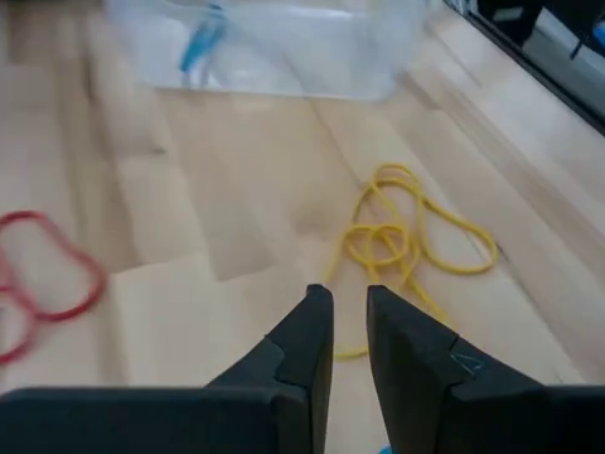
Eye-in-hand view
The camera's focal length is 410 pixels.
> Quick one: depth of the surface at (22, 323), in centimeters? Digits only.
16.9
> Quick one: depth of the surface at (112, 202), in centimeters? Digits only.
21.0
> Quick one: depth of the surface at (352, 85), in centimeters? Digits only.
28.4
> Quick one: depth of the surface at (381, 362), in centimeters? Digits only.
8.9
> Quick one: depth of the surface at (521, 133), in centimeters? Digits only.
27.0
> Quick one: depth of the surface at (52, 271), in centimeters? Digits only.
18.5
